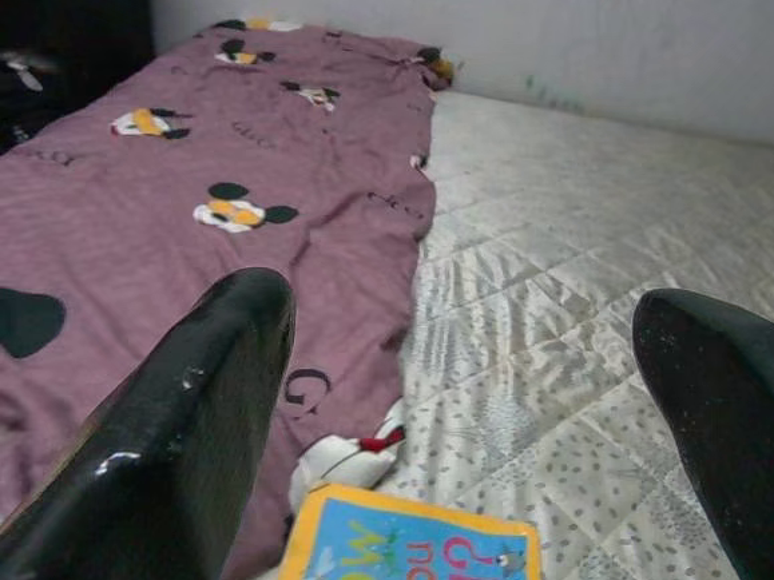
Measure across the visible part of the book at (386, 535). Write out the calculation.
Real size ≈ 18.9 cm
Opposite edges: (293, 535), (536, 535)
Size in pixels = 536 - 293 = 243 px
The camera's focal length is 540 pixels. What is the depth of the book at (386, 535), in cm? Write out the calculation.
Depth = focal length × real size / size in pixels = 540 × 18.9 / 243 = 42.0 cm
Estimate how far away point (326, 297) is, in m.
0.607
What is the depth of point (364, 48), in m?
1.350
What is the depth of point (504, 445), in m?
0.504
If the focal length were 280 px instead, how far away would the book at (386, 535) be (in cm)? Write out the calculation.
Depth = focal length × real size / size in pixels = 280 × 18.9 / 243 = 21.8 cm
